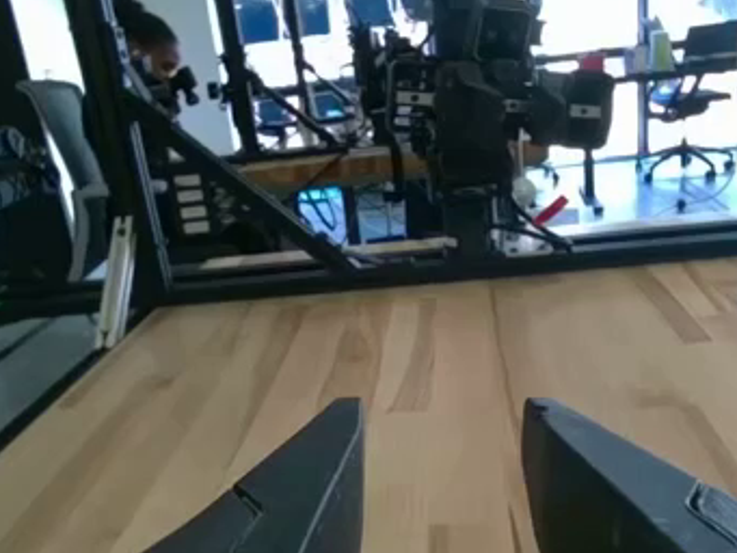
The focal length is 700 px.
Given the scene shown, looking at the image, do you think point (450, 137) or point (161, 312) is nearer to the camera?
point (450, 137)

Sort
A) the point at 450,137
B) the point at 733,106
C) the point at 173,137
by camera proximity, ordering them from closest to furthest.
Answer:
the point at 450,137, the point at 173,137, the point at 733,106

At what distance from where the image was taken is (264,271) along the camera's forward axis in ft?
2.655

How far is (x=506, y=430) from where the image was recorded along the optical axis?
451 mm

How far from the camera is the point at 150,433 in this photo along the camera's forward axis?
50.9 centimetres

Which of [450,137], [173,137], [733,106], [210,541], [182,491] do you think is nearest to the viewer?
[210,541]

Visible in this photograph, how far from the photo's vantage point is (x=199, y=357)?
641 mm

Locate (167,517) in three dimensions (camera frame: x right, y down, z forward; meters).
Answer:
(-0.117, 0.141, 0.406)

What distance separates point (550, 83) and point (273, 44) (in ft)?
14.434

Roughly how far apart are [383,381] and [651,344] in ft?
0.703

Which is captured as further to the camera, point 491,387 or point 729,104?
point 729,104

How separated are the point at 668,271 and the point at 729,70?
3.768m

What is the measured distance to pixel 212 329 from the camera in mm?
706

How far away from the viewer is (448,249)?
0.756m

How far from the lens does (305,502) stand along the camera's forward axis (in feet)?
0.232

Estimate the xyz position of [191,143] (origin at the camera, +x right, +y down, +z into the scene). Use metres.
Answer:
(-0.180, -0.135, 0.735)

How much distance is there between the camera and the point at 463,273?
74.8 cm

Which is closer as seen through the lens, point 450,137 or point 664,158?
point 450,137

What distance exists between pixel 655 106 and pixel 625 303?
165.06 inches

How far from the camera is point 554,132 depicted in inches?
22.23

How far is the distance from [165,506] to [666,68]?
415.2cm

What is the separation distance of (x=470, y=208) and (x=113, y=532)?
0.479 m

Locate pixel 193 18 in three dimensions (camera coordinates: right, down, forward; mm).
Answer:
(-928, -1370, 3856)
